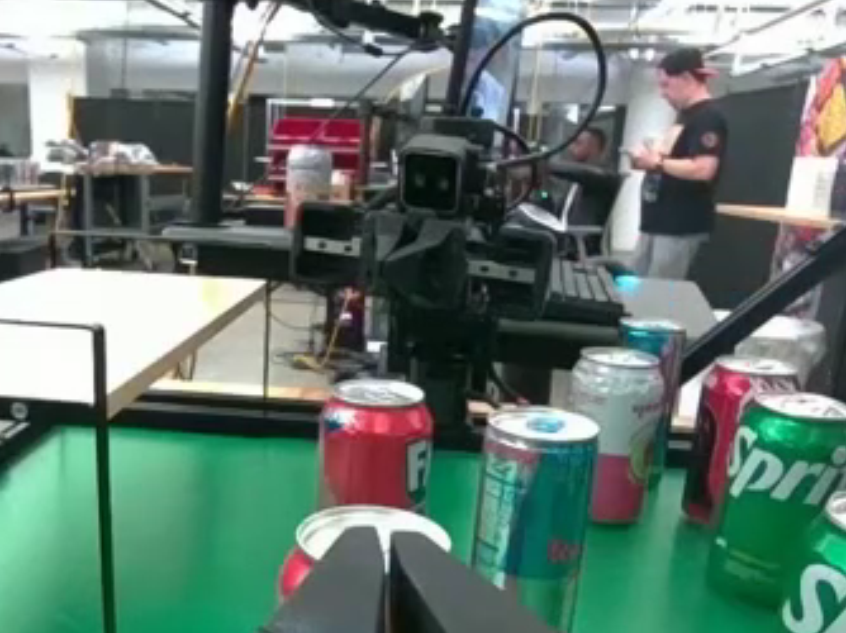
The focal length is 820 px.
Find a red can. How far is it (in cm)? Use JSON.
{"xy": [745, 376], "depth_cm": 57.3}
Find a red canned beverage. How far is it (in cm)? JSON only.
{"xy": [373, 413], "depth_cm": 45.4}
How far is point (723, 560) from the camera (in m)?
0.51
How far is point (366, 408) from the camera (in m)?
0.46
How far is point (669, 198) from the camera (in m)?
3.96
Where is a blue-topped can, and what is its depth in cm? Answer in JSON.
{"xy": [538, 474], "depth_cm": 37.2}
